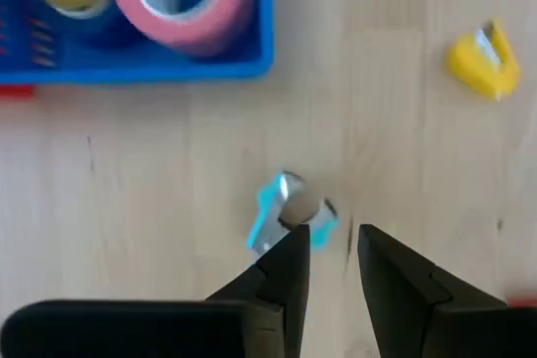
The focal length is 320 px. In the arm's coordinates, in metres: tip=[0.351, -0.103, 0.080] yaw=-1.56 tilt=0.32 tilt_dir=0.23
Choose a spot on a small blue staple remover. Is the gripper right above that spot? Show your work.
Small blue staple remover: at (271, 213)
Where the gripper would land: (330, 209)
Gap right in the picture ≈ -0.036 m
Gap up in the picture ≈ -0.003 m
Picture right, in the arm's axes = (cos(yaw), sin(yaw)) = (cos(-1.56), sin(-1.56)) = (0.011, -1.000)
Picture up, in the arm's axes = (-sin(yaw), cos(yaw)) = (1.000, 0.011)
Move = gap right * picture right + gap up * picture up = -0.036 * (0.011, -1.000) + (-0.003) * (1.000, 0.011) = (-0.003, 0.036) m
New position = tip + move = (0.351, -0.103) + (-0.003, 0.036) = (0.348, -0.067) m
Distance to move = sqrt((-0.003)^2 + 0.036^2) = 0.036 m
Lined up (within 0.02 m)? 0.036 >= 0.02, so no
